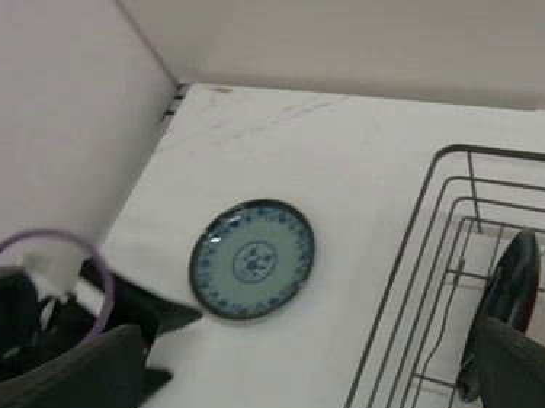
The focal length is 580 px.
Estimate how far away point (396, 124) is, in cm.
68.6
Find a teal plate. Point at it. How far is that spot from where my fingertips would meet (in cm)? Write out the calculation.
Where the fingertips would meet: at (308, 334), depth ≈ 14.9 cm
Teal plate: at (253, 256), depth ≈ 64.7 cm
Forward = object depth - fingertip depth = 64.7 - 14.9 = 49.8 cm
Right of the fingertips ≈ -7.9 cm
Down from the fingertips ≈ -2.3 cm
Total distance = √(forward² + right² + down²) = √(49.8² + (-7.9)² + (-2.3)²) = 50.5 cm
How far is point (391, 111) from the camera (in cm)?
69.7
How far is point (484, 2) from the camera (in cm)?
55.0
